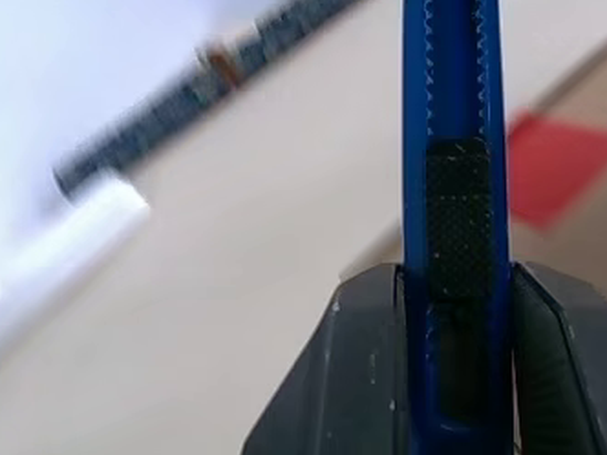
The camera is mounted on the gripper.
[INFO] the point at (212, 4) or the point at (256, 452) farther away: the point at (212, 4)
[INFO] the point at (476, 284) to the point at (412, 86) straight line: 28 mm
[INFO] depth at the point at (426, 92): 95 mm
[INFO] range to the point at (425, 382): 86 mm
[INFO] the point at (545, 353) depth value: 73 mm
